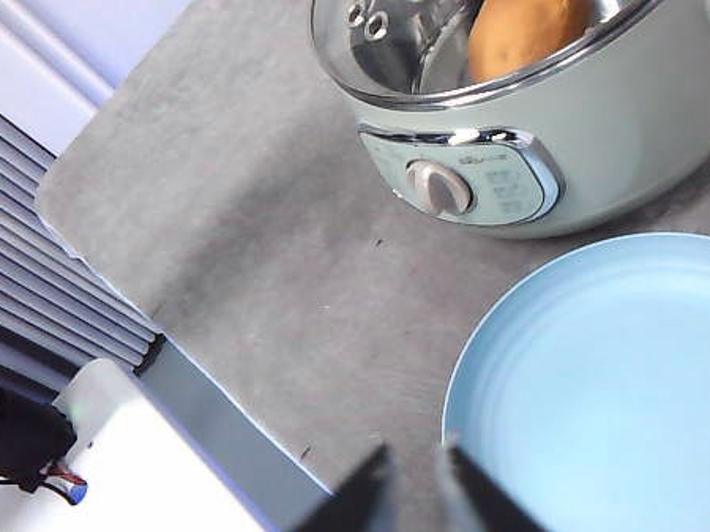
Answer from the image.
To slide the potato toward the lid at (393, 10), which way do I push it, left or right, from the camera's view? left
Would shifting the lid a little to the left in the picture bring it closer to the potato there? no
If the image were cropped to keep only x >= width / 2, would the light-blue plate at (663, 393) be cut out? no
